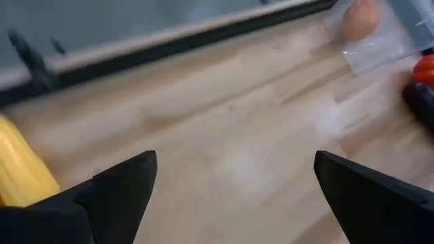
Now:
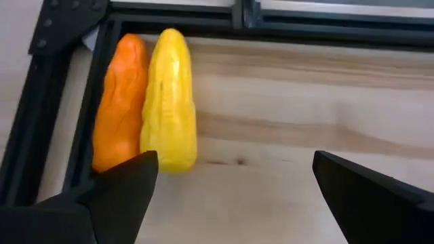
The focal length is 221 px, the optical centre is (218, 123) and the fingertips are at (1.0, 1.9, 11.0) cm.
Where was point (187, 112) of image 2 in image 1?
[34, 166]
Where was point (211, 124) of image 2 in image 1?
[65, 160]
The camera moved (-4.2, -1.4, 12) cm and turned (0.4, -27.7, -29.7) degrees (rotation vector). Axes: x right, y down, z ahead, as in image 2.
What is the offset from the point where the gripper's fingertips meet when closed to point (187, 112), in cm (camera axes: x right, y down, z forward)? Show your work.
Same point in image 1: (34, 166)
Lens distortion: small, but the point shifts too little to triangulate reliably
Depth by eye ≈ 16.3 cm
Right of the camera = (x - centre x) · depth / focal length = (187 - 218) · 16.3 / 221 = -2.3 cm
Down from the camera = (y - centre y) · depth / focal length = (112 - 123) · 16.3 / 221 = -0.8 cm
Offset = (right, down, depth) - fingertips = (-2.3, -0.8, 16.3) - (1.0, 1.9, 11.0) = (-3.3, -2.7, 5.3) cm
Would closing now pinch that exact spot? no
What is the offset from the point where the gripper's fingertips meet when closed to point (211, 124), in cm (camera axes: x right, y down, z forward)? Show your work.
Same point in image 1: (65, 160)
Lens distortion: small, but the point shifts too little to triangulate reliably
Depth by eye ≈ 19.5 cm
Right of the camera = (x - centre x) · depth / focal length = (211 - 218) · 19.5 / 221 = -0.6 cm
Down from the camera = (y - centre y) · depth / focal length = (124 - 123) · 19.5 / 221 = 0.1 cm
Offset = (right, down, depth) - fingertips = (-0.6, 0.1, 19.5) - (1.0, 1.9, 11.0) = (-1.6, -1.8, 8.5) cm
Would closing now pinch that exact spot? no
